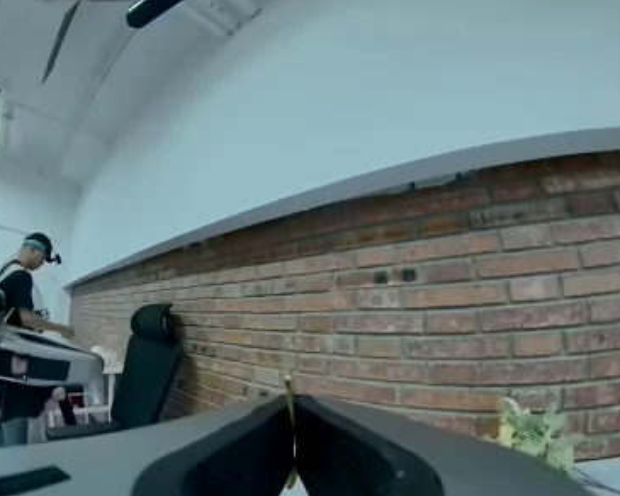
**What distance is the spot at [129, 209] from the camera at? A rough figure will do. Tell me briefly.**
In this image, the depth of the spot at [129, 209] is roughly 1.44 metres.

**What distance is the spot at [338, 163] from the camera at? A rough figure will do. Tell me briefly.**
In this image, the depth of the spot at [338, 163] is roughly 0.63 metres.

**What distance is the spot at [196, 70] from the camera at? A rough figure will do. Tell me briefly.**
In this image, the depth of the spot at [196, 70] is roughly 1.46 metres.

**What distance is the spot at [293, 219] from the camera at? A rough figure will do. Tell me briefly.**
In this image, the depth of the spot at [293, 219] is roughly 0.85 metres.

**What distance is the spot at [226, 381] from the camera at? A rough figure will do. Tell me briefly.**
In this image, the depth of the spot at [226, 381] is roughly 0.84 metres.

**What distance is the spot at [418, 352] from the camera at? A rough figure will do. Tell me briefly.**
In this image, the depth of the spot at [418, 352] is roughly 0.55 metres.

